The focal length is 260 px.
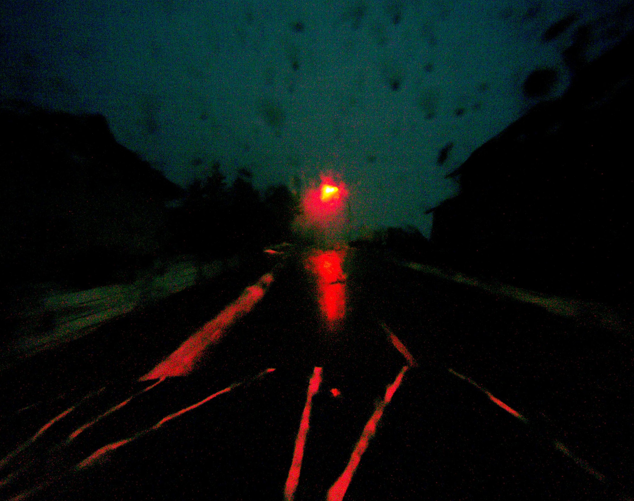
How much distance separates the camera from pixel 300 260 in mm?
17603

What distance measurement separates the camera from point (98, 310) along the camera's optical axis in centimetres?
538

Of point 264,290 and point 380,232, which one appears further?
point 380,232

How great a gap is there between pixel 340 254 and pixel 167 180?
47.1 ft

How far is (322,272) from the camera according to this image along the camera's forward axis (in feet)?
37.4

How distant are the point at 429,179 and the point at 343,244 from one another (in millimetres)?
35681

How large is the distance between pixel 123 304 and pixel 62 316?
95 centimetres

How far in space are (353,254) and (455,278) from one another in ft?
42.9

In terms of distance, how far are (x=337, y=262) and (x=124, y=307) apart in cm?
1097

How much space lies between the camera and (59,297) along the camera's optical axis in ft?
23.1

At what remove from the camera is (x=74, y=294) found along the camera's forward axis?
24.9ft

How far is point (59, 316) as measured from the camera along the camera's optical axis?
5005 millimetres

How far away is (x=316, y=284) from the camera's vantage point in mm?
8943

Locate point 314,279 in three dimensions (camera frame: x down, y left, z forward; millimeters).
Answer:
(1089, 80, 9827)

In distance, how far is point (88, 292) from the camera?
7734 millimetres

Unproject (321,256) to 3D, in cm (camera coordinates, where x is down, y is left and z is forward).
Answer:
(43, -41, 2039)

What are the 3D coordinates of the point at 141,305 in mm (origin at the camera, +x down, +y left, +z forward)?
(1092, 3519, 5269)

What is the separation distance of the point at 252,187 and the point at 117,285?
41464 mm

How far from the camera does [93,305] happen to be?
5809 millimetres
